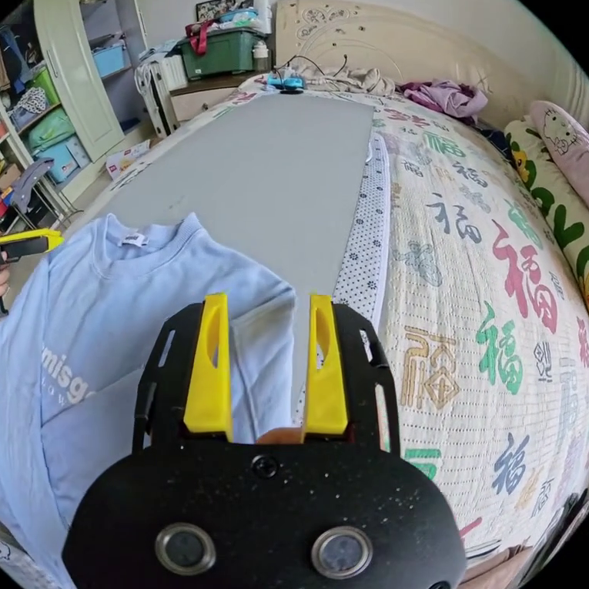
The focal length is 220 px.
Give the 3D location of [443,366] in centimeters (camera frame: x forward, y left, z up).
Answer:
(21.1, -17.5, -8.1)

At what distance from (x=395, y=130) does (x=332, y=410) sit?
2.797 ft

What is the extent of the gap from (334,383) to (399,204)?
0.372m

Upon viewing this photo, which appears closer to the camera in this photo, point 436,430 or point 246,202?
point 436,430

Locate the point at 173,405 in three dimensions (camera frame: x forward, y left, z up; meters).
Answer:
(0.058, 0.039, -0.037)

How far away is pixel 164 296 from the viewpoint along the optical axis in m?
0.241

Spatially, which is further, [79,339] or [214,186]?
[214,186]

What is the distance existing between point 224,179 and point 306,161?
0.169 metres

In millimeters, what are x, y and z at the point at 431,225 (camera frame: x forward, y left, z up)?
(324, -237, 118)

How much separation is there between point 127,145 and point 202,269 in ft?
8.565

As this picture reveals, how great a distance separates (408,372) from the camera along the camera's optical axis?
0.685ft

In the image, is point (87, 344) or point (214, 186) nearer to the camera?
point (87, 344)

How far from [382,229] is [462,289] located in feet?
0.486

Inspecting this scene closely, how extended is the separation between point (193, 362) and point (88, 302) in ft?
1.037

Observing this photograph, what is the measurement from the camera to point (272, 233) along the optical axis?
291 mm

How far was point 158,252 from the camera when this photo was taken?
268 millimetres

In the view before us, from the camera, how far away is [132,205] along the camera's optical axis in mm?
337

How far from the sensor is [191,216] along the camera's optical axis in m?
0.297

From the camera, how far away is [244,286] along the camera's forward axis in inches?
9.72

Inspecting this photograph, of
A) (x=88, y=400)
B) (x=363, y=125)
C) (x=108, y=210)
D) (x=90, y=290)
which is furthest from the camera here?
(x=363, y=125)

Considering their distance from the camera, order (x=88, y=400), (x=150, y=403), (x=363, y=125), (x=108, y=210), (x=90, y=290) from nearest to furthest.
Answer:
(x=150, y=403) < (x=88, y=400) < (x=90, y=290) < (x=108, y=210) < (x=363, y=125)

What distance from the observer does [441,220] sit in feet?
1.098

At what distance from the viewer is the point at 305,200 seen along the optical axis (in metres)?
0.329
